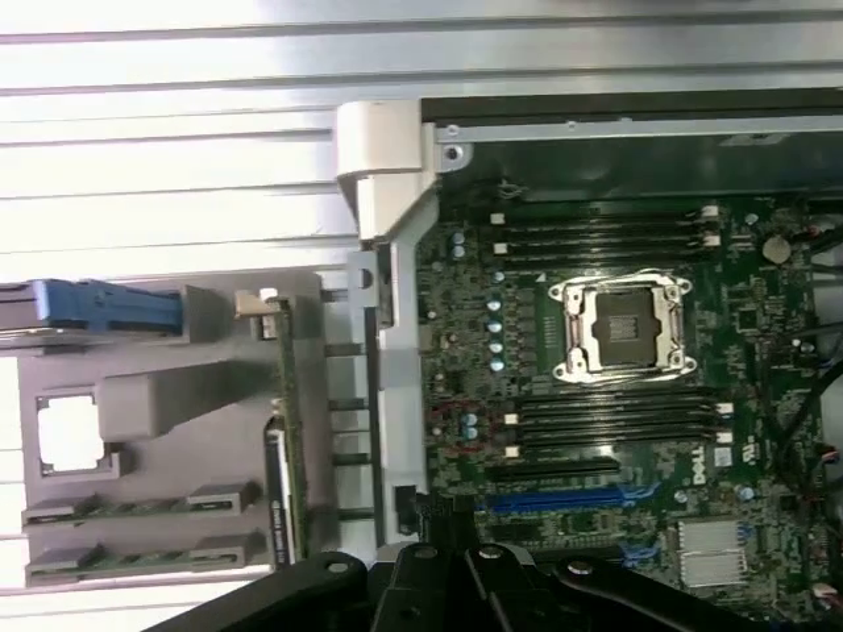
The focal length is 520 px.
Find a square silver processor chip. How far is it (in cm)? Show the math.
Pixel: (625, 336)
Edges: (566, 329), (681, 323)
Apparent size = √((681 − 566)² + (329 − 323)²) = 115 px
Physical size ≈ 8.3 cm
Depth = focal length × physical size / apparent size = 520 × 8.3 / 115 = 37.5 cm
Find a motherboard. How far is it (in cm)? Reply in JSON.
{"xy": [615, 369], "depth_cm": 36.2}
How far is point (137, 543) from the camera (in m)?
0.36
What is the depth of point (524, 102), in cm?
21.5
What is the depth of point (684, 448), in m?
0.36
